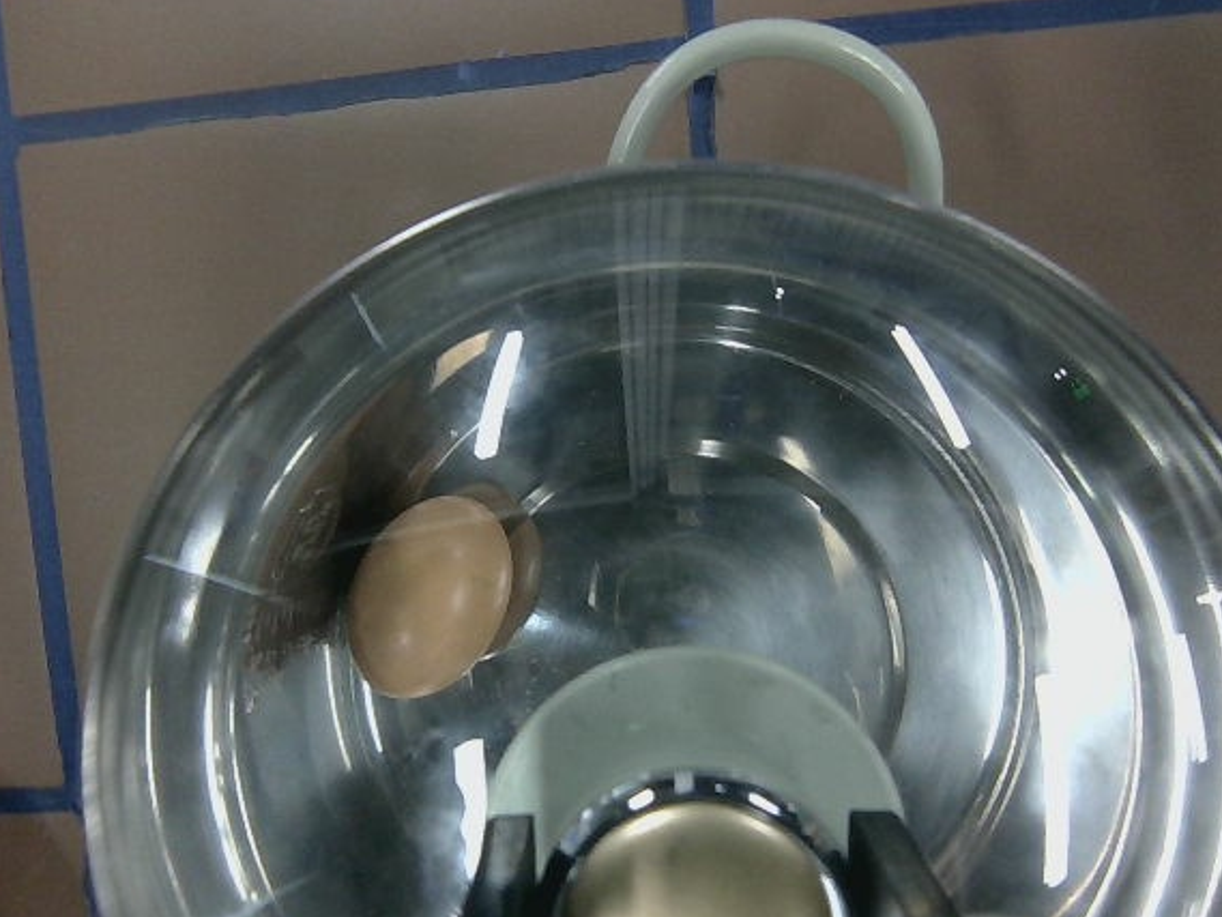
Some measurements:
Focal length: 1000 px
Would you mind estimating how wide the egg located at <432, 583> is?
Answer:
5.4cm.
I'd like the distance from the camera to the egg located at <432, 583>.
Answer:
26.9cm.
